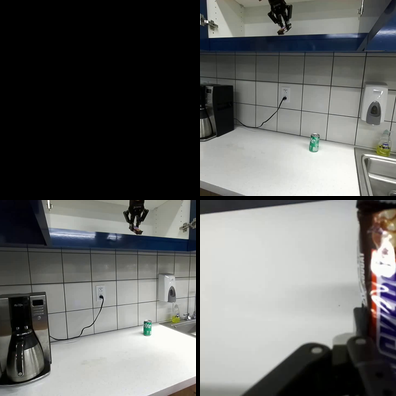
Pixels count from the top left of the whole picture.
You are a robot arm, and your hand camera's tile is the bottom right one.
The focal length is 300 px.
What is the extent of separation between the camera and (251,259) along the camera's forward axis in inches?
8.17

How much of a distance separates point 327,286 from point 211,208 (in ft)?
0.292

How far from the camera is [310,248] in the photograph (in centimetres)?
18.9

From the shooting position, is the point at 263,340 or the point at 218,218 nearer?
the point at 218,218

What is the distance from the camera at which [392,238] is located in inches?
5.14

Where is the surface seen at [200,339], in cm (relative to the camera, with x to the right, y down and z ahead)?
(-9.4, 4.0, 31.0)

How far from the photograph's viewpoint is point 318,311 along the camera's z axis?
0.784 feet

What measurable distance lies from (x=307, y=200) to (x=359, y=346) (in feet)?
0.288

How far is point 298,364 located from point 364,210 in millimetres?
74

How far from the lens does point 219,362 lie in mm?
343

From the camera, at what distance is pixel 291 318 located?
254 millimetres

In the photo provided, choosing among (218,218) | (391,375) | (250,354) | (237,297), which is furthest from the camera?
(250,354)

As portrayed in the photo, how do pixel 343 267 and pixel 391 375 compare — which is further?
pixel 343 267

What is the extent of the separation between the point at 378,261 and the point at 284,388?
72 mm

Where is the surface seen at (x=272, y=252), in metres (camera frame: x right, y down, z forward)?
(-0.016, -0.029, 0.199)

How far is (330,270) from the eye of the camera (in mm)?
201

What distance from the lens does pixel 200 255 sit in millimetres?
214
